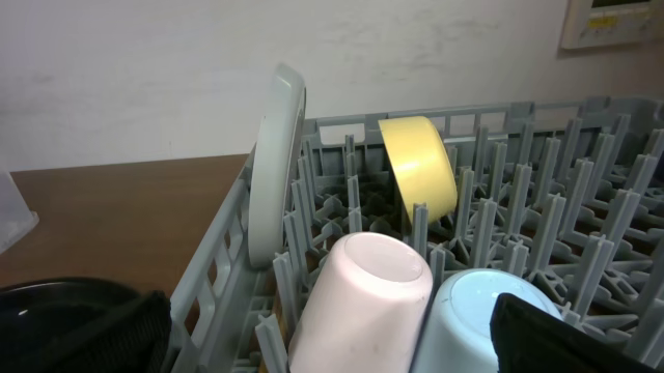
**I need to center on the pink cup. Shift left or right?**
right

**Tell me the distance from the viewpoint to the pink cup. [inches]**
7

